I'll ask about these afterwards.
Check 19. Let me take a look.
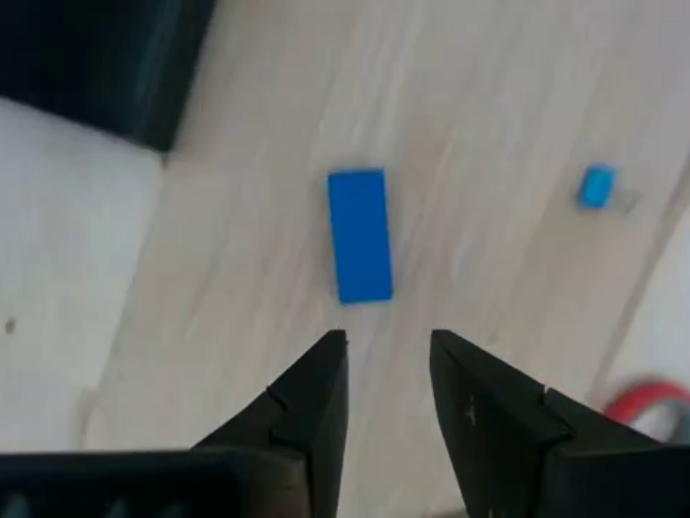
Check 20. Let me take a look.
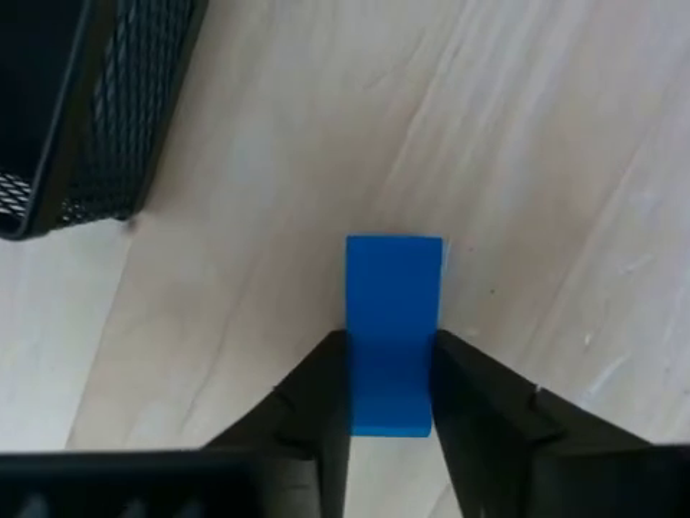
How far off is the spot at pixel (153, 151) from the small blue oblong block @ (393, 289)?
56mm
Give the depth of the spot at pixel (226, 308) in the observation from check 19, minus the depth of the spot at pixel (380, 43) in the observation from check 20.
82mm
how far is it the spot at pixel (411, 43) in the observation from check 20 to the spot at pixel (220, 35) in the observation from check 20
38mm
